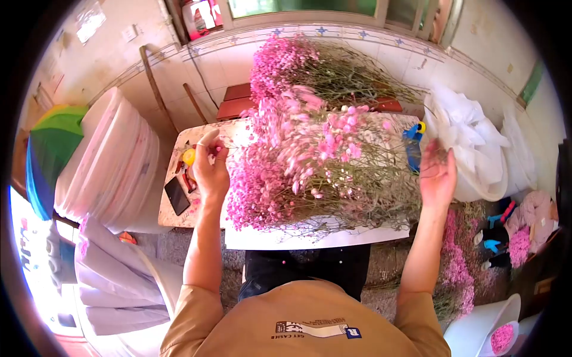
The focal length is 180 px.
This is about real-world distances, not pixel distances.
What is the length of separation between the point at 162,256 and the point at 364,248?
1476 mm

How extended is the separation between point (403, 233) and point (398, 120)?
0.53 m

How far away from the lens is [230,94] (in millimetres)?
809

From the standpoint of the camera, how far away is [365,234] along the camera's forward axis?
502 millimetres

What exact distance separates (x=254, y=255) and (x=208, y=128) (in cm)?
58.7

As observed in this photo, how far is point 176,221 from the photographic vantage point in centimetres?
59.8

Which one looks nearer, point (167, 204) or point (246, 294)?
point (246, 294)

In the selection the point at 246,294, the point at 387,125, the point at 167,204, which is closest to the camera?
the point at 246,294

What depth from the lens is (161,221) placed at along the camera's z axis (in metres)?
0.60

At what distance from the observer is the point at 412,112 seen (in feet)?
3.65

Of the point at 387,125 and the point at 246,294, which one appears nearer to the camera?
the point at 246,294

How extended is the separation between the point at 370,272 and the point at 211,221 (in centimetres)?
109.2

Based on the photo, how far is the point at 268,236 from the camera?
534mm

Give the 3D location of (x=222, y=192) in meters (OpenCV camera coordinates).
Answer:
(-0.131, 0.013, 0.326)

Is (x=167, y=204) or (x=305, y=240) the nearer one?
(x=305, y=240)

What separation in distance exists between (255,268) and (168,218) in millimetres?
401

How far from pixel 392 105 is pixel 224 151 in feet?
2.74

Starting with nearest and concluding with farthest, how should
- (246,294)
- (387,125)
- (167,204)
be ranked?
(246,294) < (167,204) < (387,125)

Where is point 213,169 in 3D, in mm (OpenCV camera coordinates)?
(-144, -30, 312)

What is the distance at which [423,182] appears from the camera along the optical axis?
306 millimetres

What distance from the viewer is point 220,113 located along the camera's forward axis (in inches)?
30.74

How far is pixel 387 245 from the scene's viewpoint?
1060 millimetres

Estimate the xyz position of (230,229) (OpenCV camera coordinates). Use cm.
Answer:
(-20.2, 14.4, 56.0)
